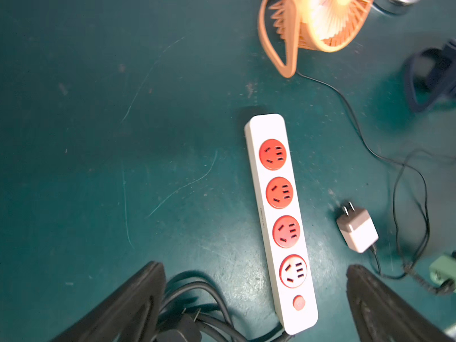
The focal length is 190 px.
- Would nudging the camera leftward bring the orange desk fan closer to the middle of the view?
= no
- A gripper heading camera-left to come level with the orange desk fan halts here. Which error is this, stopped short or overshot?
= overshot
